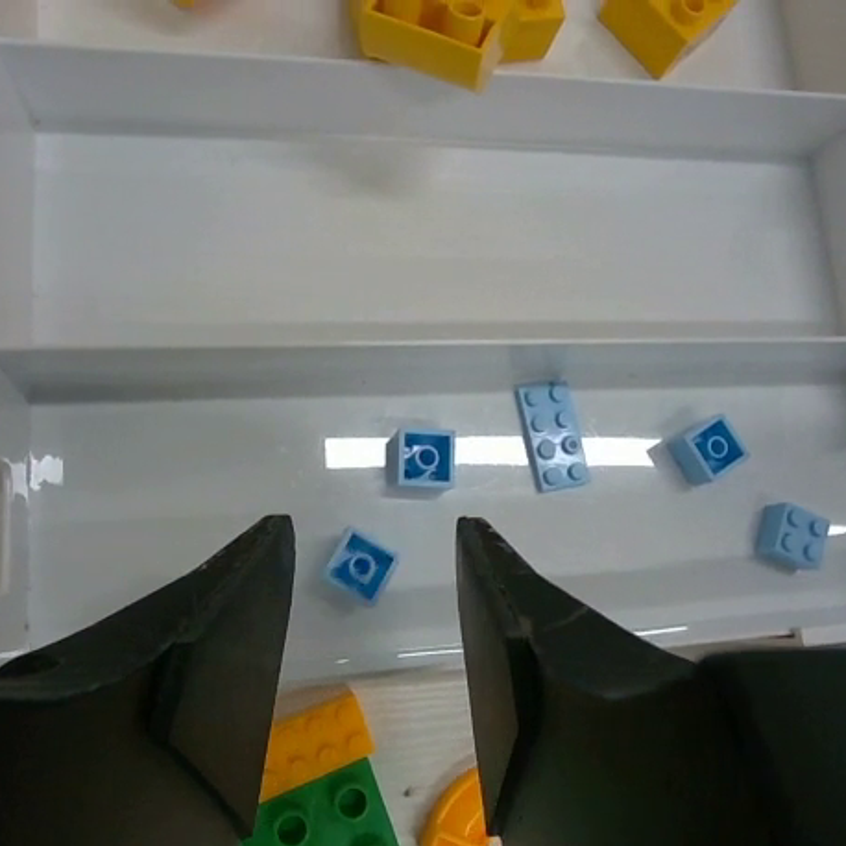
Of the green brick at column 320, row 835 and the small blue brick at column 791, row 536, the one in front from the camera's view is the green brick.
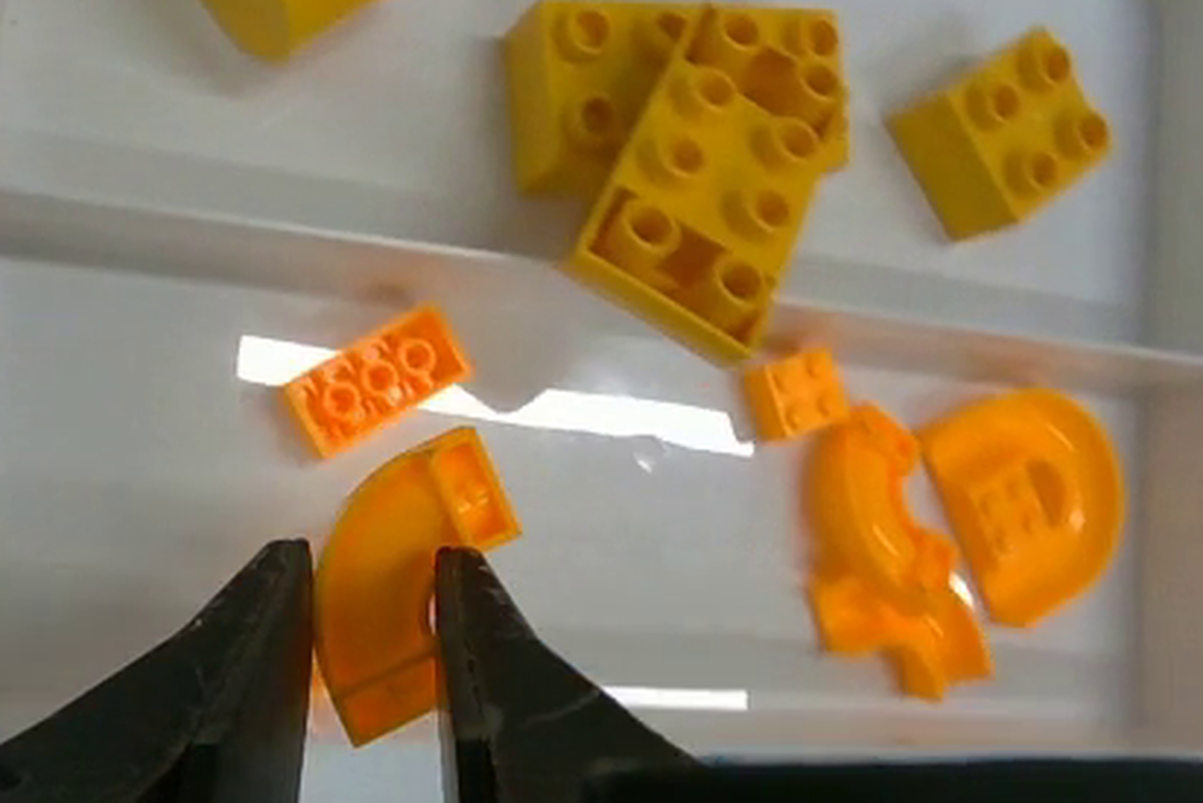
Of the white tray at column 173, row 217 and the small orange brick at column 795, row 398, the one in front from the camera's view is the white tray.
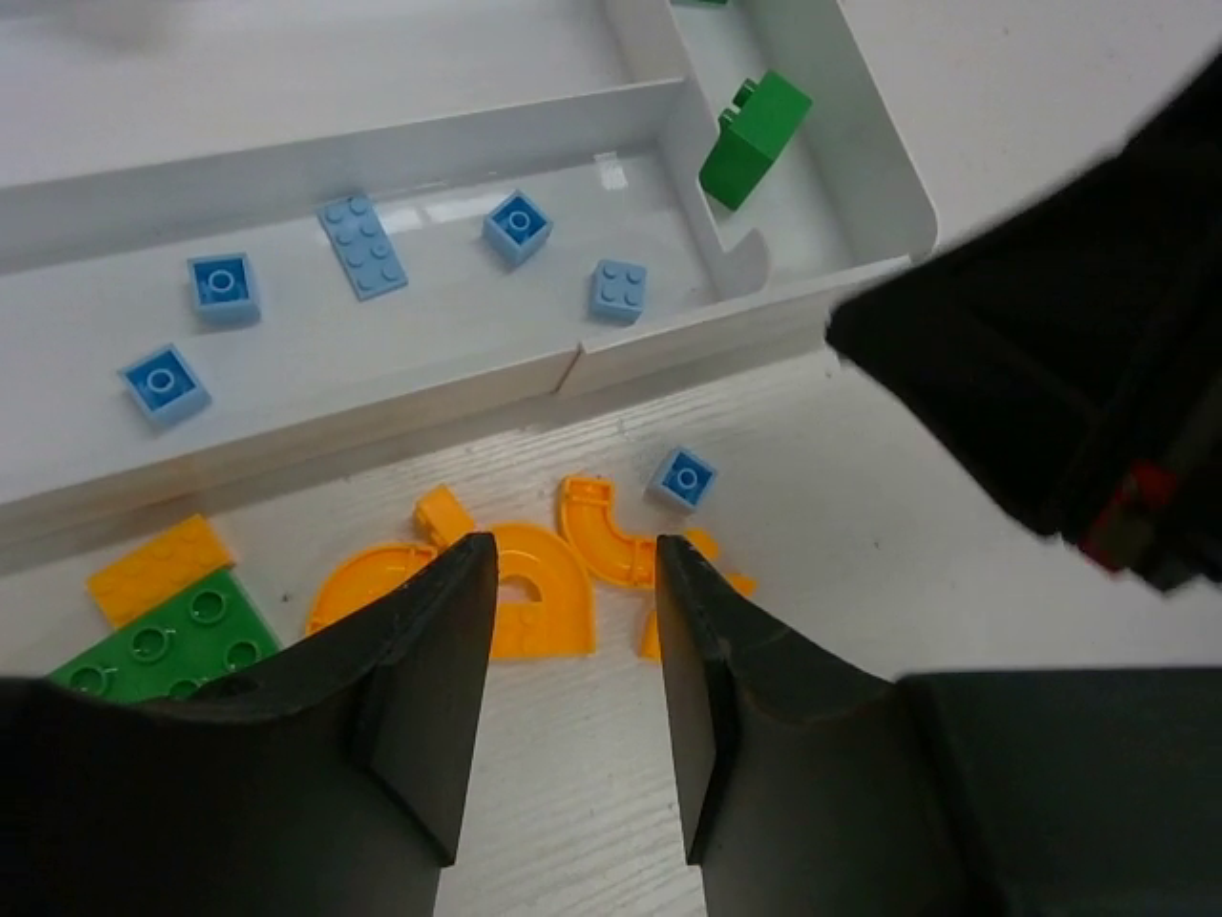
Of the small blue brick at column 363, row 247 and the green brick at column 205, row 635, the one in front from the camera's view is the green brick.
